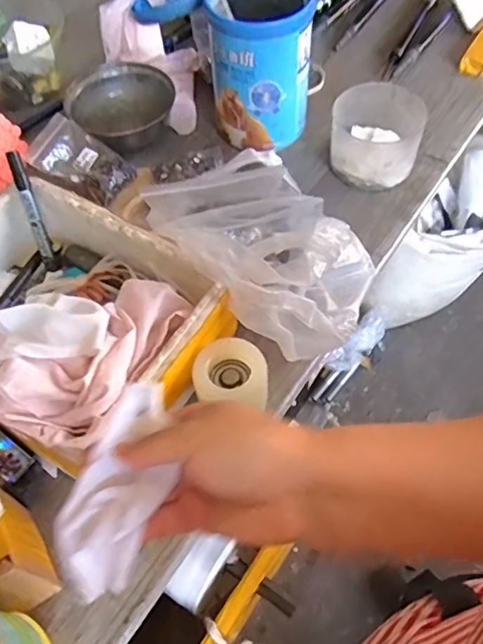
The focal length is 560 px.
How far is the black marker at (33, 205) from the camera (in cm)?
59.8
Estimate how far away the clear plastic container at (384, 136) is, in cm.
71.4
